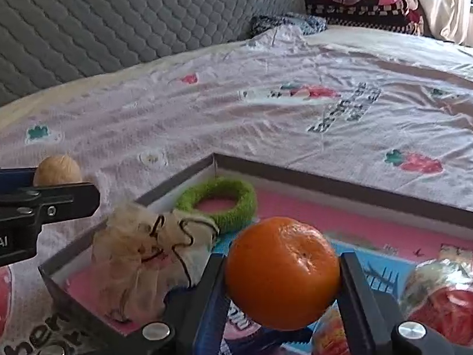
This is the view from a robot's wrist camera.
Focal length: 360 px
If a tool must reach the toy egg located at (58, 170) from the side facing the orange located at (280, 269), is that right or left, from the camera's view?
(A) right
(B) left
A

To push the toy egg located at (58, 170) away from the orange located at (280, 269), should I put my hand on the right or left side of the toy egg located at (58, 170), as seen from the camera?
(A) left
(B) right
B

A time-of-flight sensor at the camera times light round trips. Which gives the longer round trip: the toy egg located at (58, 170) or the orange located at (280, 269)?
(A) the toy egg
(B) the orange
A

